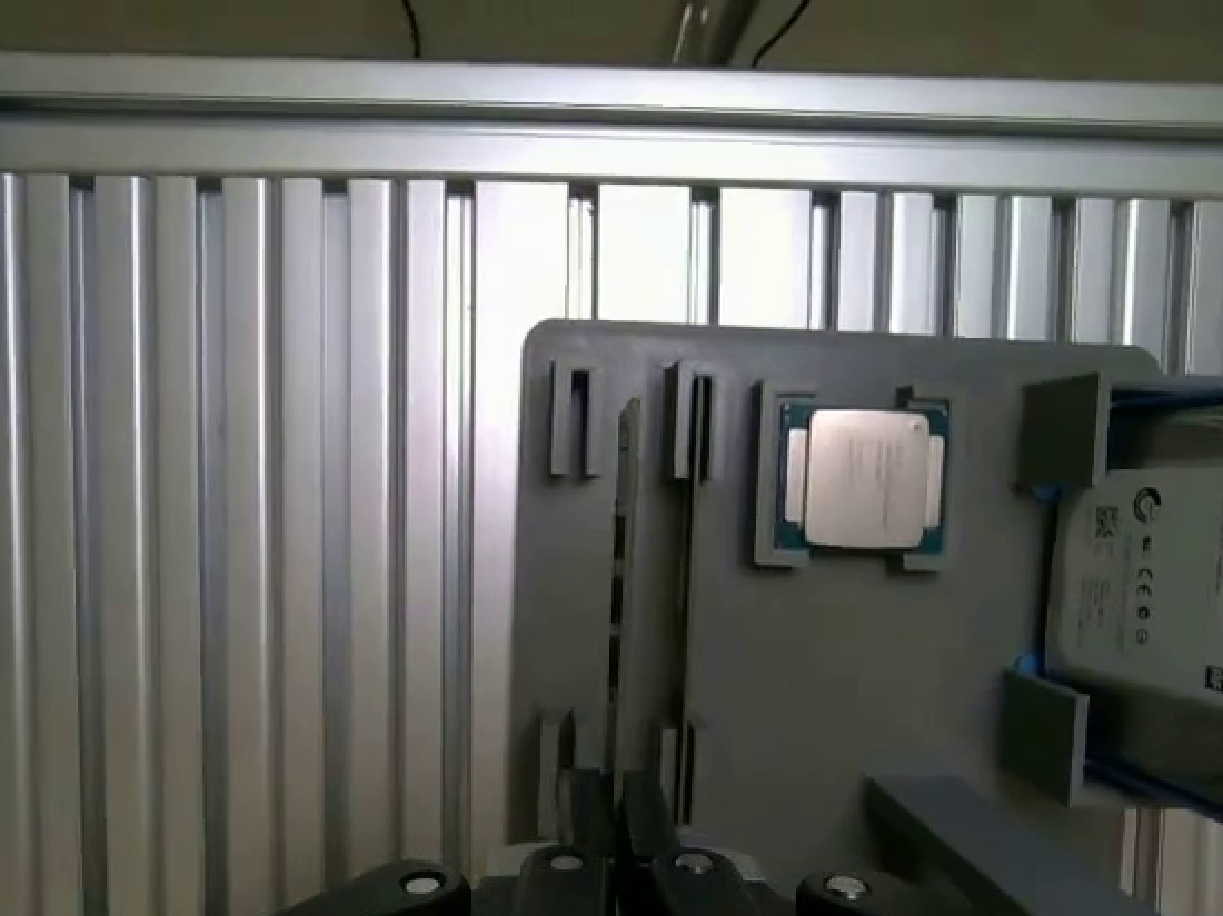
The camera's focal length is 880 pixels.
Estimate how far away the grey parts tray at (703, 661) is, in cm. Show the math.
Real size ≈ 17.1 cm
Opposite edges: (517, 595), (1039, 619)
Size in the image = √((1039 - 517)² + (619 - 595)²) = 523 px
Distance from the camera = focal length × real size / size in the image = 880 × 17.1 / 523 = 28.8 cm
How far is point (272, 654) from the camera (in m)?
0.285
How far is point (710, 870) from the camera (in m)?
0.108
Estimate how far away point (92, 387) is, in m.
0.280
